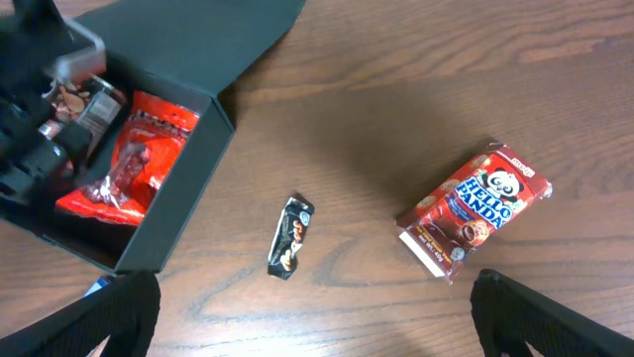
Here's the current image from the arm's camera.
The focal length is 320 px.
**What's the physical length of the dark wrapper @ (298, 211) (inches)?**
3.2 inches

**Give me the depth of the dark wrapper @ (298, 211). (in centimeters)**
34.0 centimeters

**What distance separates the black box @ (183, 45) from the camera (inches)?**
13.3 inches

